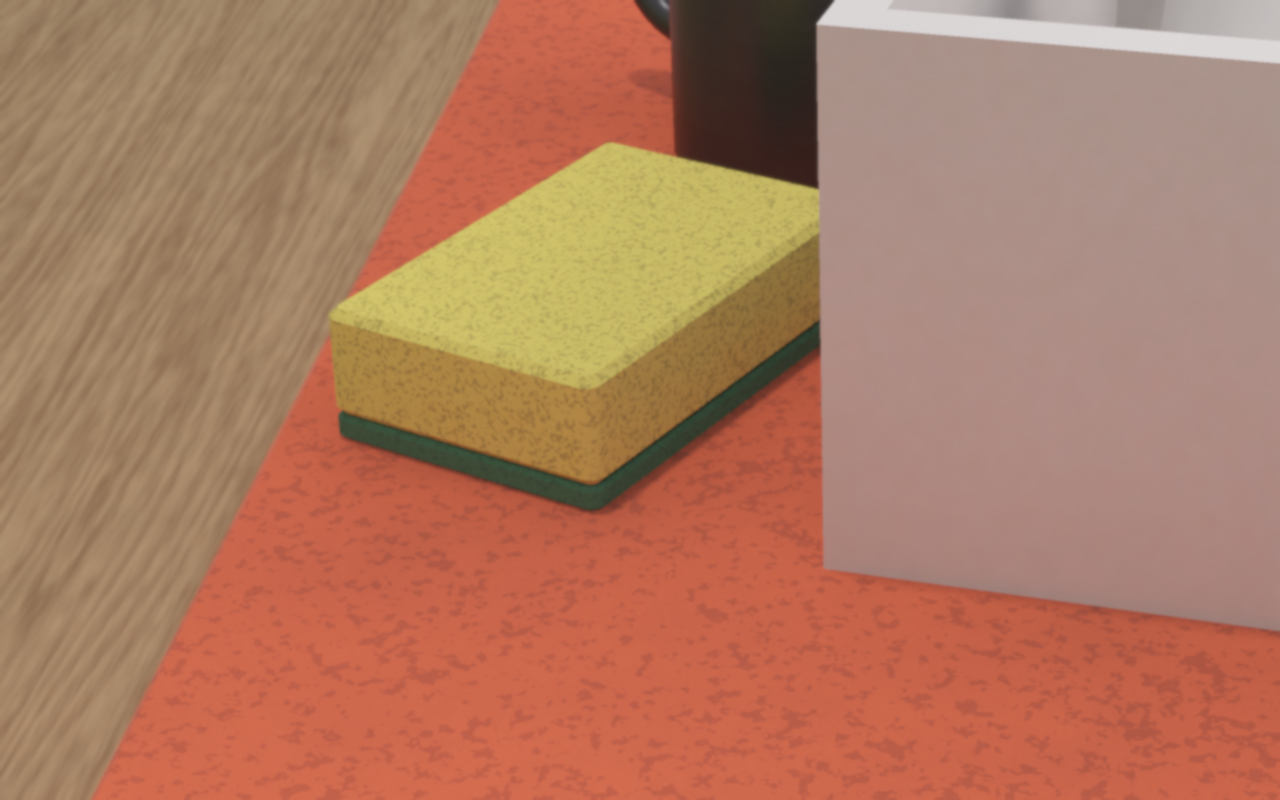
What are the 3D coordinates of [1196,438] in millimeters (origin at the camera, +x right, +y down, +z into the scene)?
(108, 7, 625)

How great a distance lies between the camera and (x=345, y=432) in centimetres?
72.4

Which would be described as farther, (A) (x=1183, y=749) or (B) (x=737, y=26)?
(B) (x=737, y=26)

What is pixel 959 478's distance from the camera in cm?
64.6

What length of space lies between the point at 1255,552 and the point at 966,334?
7.1 centimetres

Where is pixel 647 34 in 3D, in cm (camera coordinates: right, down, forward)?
(0.2, -10.8, 94.6)

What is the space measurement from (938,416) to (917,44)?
0.079 metres

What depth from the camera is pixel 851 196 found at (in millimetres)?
626

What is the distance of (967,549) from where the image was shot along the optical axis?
653 millimetres

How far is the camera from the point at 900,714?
2.023 ft

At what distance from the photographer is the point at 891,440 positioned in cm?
64.8

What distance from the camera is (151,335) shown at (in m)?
2.387

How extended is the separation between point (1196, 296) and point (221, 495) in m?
1.602

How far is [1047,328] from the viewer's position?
0.625 metres

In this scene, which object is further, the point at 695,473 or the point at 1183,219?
the point at 695,473

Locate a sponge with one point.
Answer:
(585, 325)

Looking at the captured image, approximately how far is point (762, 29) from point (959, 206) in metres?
0.208

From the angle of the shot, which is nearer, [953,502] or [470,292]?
[953,502]
